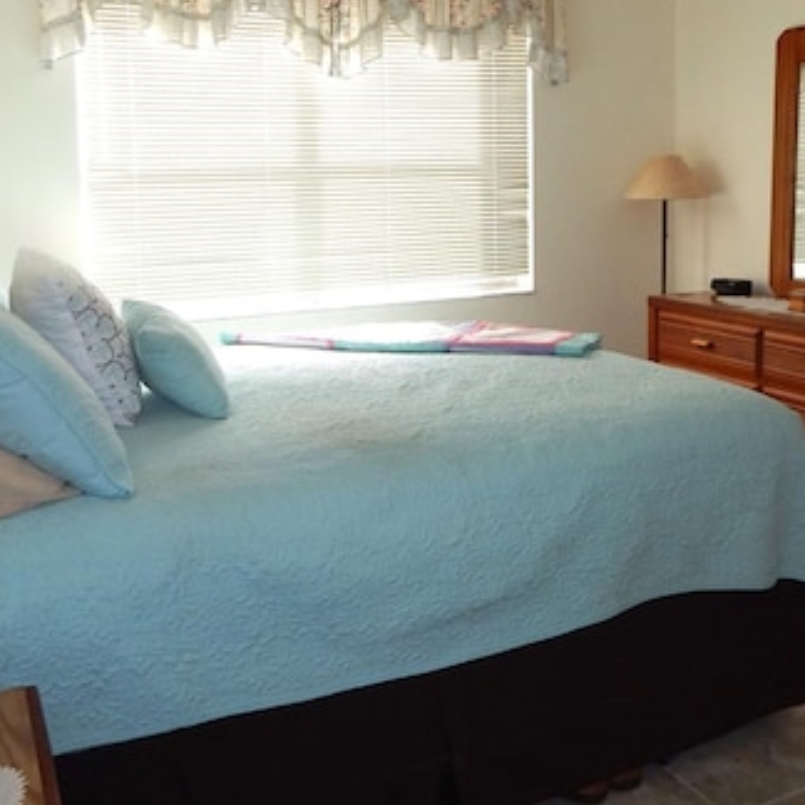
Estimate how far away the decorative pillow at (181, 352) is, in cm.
232.2
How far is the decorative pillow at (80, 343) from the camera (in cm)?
217.6
